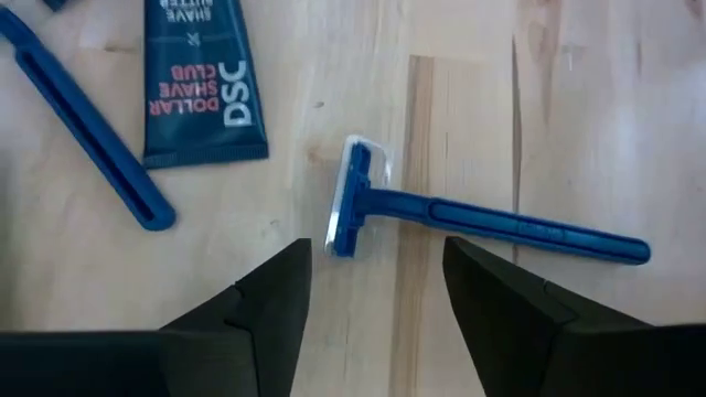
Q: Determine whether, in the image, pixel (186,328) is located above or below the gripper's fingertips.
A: In the image, pixel (186,328) is below the gripper's fingertips.
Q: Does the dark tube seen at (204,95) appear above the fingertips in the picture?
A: Yes.
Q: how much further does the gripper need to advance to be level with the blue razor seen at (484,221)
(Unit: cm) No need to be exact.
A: Around 2 centimetres to go.
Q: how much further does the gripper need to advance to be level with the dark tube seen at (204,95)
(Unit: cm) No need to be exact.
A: Around 4 centimetres to go.
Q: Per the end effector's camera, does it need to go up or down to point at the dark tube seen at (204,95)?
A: Needs to go up.
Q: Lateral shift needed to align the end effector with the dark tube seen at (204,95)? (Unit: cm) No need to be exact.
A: About 6 centimetres to the left.
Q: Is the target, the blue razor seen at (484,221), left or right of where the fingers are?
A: Should be right.
